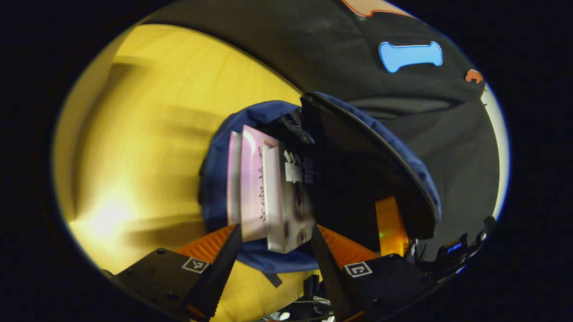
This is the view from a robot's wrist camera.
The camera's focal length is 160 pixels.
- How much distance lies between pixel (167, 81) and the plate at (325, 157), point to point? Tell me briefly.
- I don't see a plate.
- Would you say the yellow table at (155, 110) sits under 30 cm away from the camera? (Y/N)
- Y.
- Give the pixel coordinates of a blue schoolbag.
- (215, 182)
